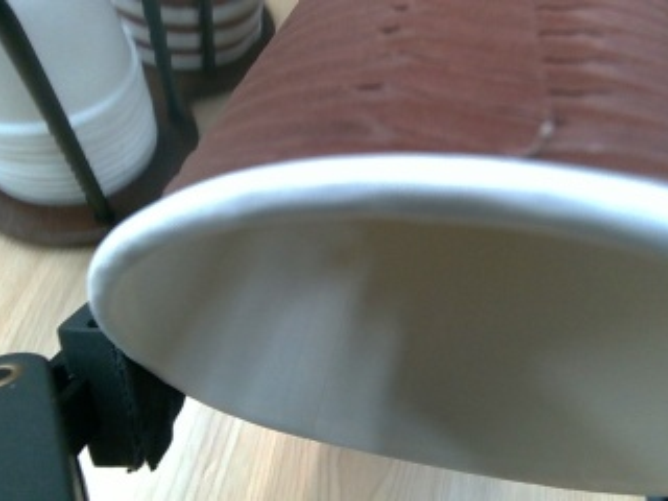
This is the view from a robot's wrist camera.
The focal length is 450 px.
[request] What depth would a depth sensor at the camera report for pixel (61,287)?
[reply] Approximately 19.8 centimetres
[request] How far back from the lens is pixel (21,435)?
[reply] Approximately 5.7 centimetres
[request] Roughly how far is pixel (49,341) from pixel (61,287) in the actual scene?
[reply] Approximately 2.4 centimetres
[request] Between pixel (90,364) and pixel (5,30), which is at greater depth?
[reply] Pixel (5,30)
